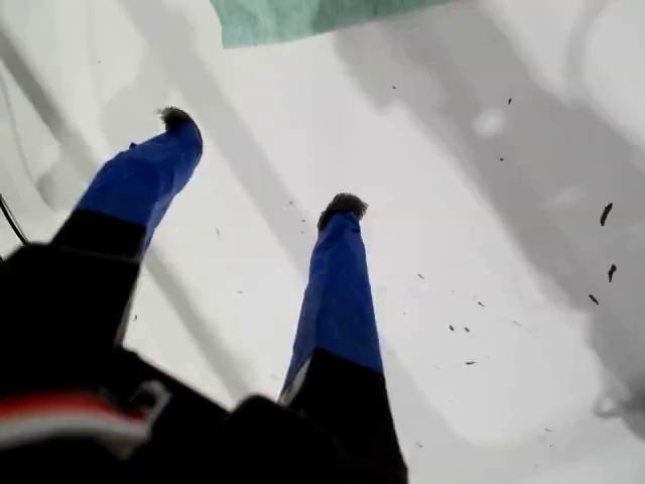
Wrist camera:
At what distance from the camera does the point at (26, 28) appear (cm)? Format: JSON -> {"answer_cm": 35}
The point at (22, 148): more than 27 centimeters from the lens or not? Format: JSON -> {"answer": true}
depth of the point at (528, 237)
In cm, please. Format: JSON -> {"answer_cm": 24}
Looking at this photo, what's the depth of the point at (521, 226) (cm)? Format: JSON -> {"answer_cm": 24}
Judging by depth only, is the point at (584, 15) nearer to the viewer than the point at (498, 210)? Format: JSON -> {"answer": true}
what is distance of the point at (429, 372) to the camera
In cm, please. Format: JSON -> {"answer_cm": 32}
